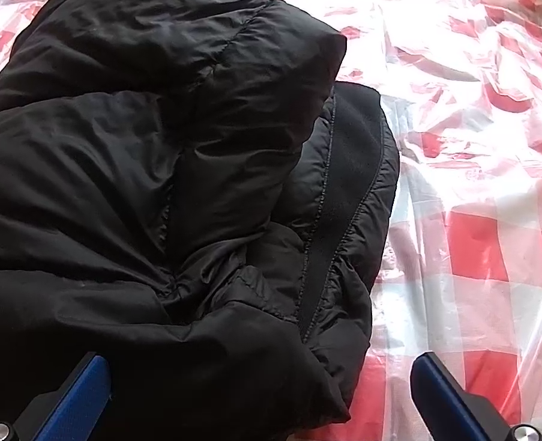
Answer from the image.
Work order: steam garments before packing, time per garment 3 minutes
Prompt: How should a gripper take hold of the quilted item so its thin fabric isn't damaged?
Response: Gently pinch a thick fold, without dragging

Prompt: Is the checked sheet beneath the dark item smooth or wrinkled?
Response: Wrinkled

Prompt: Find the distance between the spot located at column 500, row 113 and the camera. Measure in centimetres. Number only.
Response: 37.1

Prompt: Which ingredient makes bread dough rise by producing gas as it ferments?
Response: Yeast

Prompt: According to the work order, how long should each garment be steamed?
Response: 3 minutes

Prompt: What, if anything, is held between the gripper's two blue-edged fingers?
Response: The gripper's fingers are open and aren't gripping anything between them.

